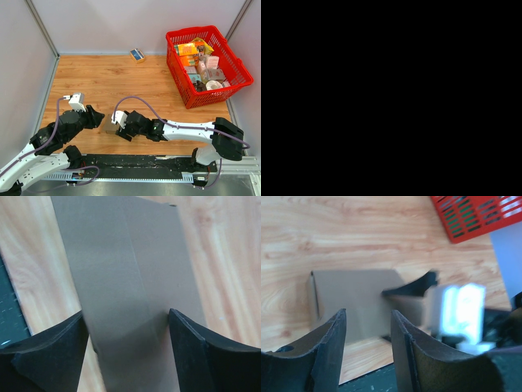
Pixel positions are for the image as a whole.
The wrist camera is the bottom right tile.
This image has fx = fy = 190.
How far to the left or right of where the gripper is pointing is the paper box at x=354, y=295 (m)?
0.024 metres left, roughly.
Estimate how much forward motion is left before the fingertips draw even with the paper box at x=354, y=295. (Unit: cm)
The paper box at x=354, y=295: 10.0 centimetres.
